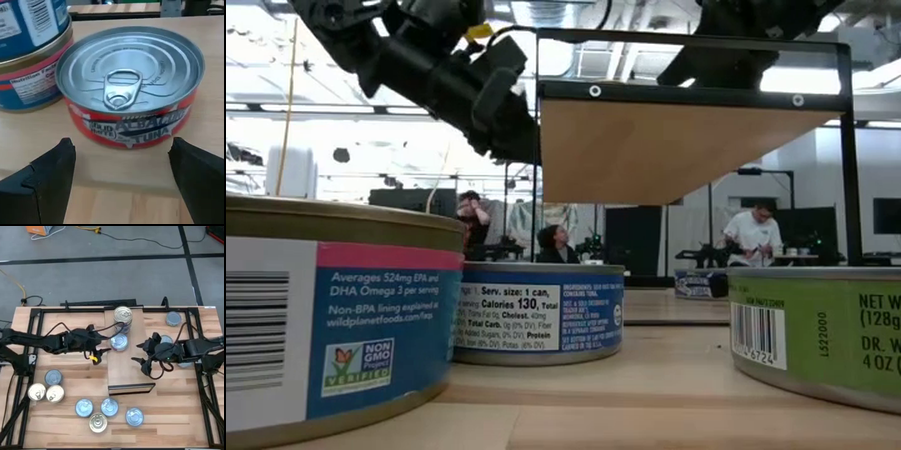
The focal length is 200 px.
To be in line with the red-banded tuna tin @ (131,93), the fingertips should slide 0.4 cm right.
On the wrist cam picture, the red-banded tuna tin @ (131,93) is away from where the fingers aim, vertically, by 2.9 cm up.
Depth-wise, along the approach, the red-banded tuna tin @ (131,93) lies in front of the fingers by 0.6 cm.
